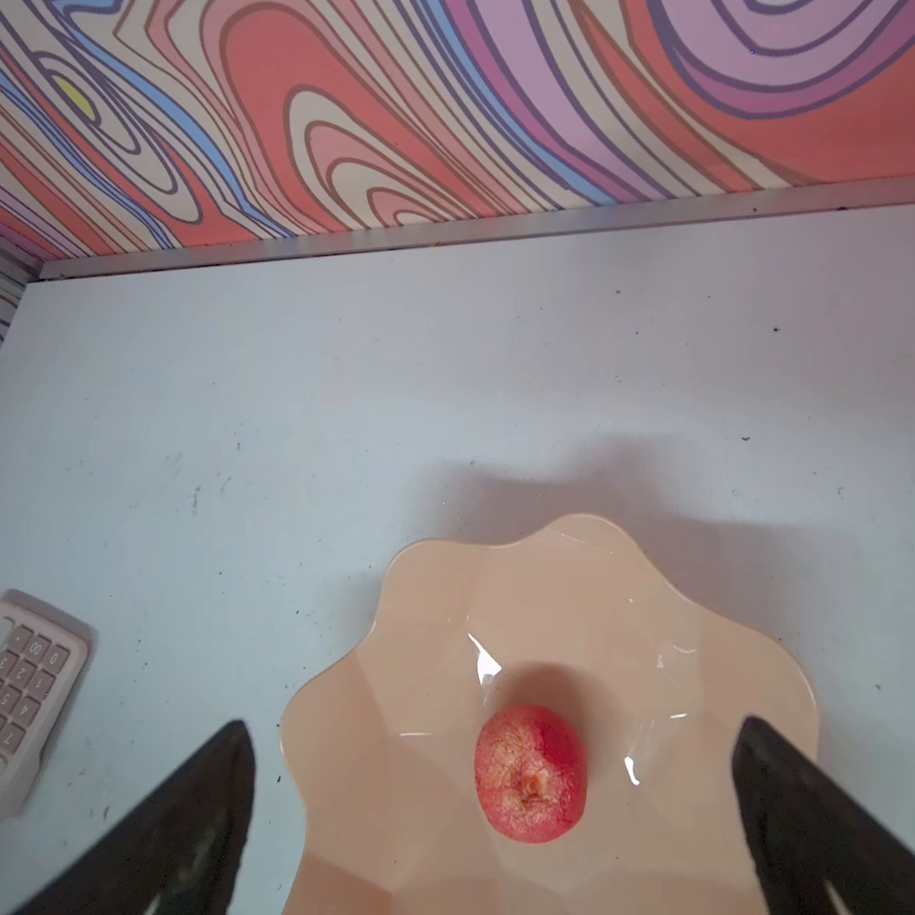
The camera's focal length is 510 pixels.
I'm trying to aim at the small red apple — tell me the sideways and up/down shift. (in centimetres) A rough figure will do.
right: 2 cm; down: 14 cm

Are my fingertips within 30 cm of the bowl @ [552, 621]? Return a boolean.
true

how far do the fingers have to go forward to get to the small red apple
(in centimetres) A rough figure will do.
around 9 cm

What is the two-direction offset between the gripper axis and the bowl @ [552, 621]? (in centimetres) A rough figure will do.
right: 4 cm; down: 12 cm

